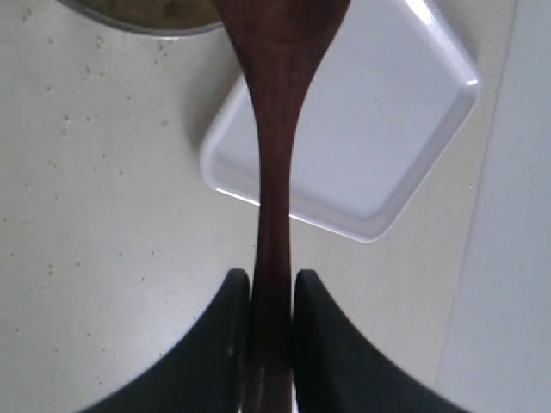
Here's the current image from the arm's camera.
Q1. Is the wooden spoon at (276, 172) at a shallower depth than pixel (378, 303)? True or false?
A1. True.

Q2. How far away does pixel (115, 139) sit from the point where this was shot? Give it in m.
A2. About 0.246 m.

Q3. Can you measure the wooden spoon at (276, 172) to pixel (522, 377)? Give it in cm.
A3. About 72.0 cm.

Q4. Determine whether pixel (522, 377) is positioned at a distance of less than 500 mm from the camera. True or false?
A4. False.

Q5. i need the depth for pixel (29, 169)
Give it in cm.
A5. About 22.7 cm.

